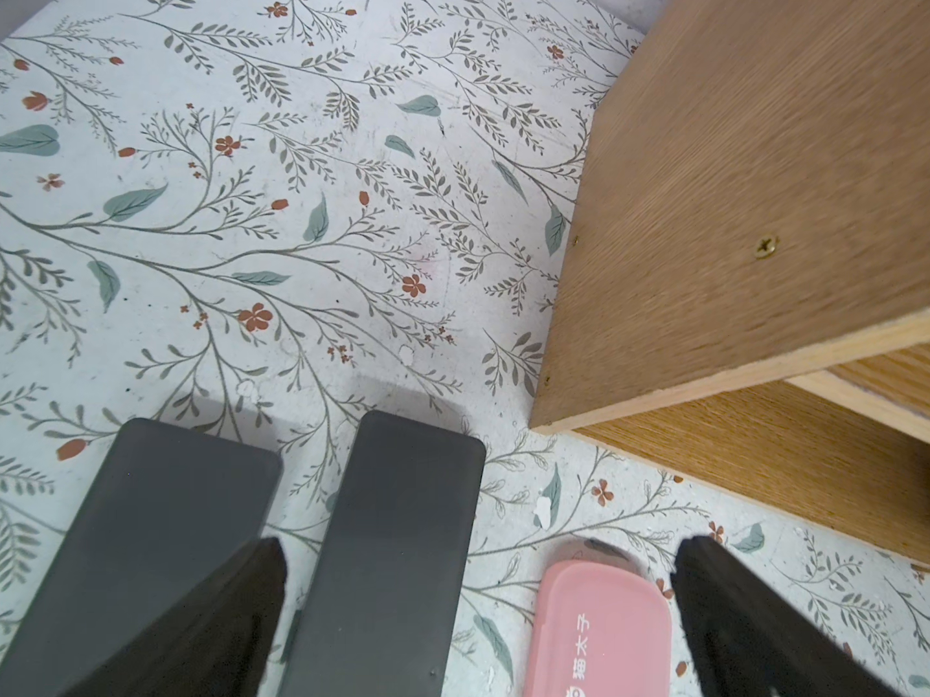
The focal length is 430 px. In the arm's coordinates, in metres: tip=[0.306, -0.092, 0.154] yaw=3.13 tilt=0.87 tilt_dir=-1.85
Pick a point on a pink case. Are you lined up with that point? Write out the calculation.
Pink case: pixel (601, 615)
Where the gripper would land if it went straight down: (414, 523)
Offset right in the image ≈ 0.101 m
Offset up in the image ≈ -0.045 m
Image right, in the arm's axes = (cos(yaw), sin(yaw)) = (cos(3.13), sin(3.13)) = (-1.000, 0.012)
Image up, in the arm's axes = (-sin(yaw), cos(yaw)) = (-0.012, -1.000)
Move = offset right · image right + offset up · image up = 0.101 · (-1.000, 0.012) + (-0.045) · (-0.012, -1.000) = (-0.100, 0.046) m
New position = tip + move = (0.306, -0.092) + (-0.100, 0.046) = (0.206, -0.046) m
Distance to move = √((-0.100)² + 0.046²) = 0.110 m
Lined up (within 0.02 m)? 0.110 ≥ 0.02, so no
